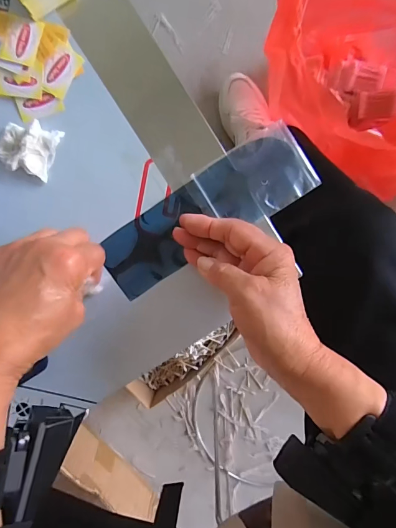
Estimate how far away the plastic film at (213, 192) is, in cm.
31.3
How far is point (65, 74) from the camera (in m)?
0.295
